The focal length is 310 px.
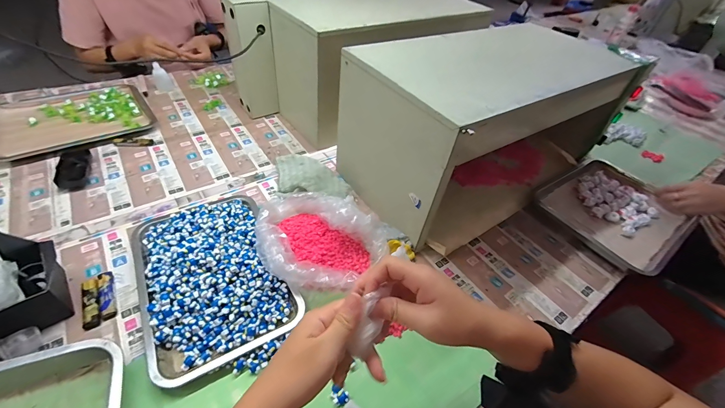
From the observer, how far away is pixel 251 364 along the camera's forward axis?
0.426 m

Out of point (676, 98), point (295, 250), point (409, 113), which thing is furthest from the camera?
point (676, 98)

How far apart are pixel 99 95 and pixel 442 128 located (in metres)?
0.938

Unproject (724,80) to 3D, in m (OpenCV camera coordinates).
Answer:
(0.971, -0.331, 0.836)

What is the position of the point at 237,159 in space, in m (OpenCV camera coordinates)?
(-0.300, -0.107, 0.746)

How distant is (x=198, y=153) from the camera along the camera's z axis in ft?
2.453

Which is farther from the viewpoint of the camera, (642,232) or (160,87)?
(160,87)

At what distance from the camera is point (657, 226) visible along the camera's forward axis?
24.40 inches

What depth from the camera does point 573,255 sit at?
597mm

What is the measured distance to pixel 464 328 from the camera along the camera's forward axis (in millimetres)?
272

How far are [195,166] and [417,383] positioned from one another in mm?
630

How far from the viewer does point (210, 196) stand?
649 millimetres

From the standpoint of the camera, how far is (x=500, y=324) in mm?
281

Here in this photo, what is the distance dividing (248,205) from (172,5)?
877 millimetres

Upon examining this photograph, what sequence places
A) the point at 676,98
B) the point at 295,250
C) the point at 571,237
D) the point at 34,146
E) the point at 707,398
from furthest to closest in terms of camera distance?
1. the point at 707,398
2. the point at 676,98
3. the point at 34,146
4. the point at 571,237
5. the point at 295,250

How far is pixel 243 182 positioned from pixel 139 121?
35.7 cm

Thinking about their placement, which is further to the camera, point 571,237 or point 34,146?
point 34,146

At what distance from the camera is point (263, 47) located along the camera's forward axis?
76.1cm

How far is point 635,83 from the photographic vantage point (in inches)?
23.14

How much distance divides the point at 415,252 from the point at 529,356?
0.295m

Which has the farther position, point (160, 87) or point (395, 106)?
point (160, 87)

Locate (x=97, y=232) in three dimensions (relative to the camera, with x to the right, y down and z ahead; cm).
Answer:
(-47.7, 5.2, 56.0)

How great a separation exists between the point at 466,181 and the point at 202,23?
42.31 inches
